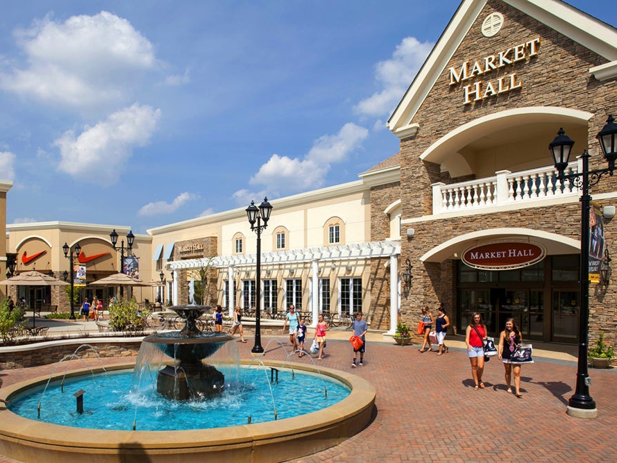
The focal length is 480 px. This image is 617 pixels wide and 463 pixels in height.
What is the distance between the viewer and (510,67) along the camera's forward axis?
17.1 metres

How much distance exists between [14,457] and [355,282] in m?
21.0

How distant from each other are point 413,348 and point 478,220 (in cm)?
526

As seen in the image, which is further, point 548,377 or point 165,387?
point 548,377

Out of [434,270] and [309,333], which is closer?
[434,270]

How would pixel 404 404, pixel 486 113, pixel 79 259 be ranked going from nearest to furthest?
pixel 404 404 < pixel 486 113 < pixel 79 259

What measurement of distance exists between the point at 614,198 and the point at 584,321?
21.3ft

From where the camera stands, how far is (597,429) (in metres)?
8.38

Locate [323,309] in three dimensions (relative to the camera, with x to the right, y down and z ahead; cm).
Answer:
(85, 461, 2803)

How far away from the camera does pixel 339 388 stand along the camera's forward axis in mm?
10856

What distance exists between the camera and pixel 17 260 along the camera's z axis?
43.7 m

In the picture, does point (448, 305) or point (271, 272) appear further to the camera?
point (271, 272)

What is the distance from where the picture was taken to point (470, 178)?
69.9 feet

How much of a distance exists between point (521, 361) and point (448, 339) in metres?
9.78

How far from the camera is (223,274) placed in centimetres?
3687

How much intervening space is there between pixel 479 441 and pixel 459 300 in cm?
1443

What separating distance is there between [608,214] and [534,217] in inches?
84.0

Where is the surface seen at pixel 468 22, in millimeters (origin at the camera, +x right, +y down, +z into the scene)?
(6108, -7963, 18285)

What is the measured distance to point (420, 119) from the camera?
19.8 metres

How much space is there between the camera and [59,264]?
4170cm

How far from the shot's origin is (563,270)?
60.1 ft

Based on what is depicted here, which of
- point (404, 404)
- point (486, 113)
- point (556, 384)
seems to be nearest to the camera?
point (404, 404)

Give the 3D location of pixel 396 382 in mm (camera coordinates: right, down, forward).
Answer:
(2216, 3792, 12043)
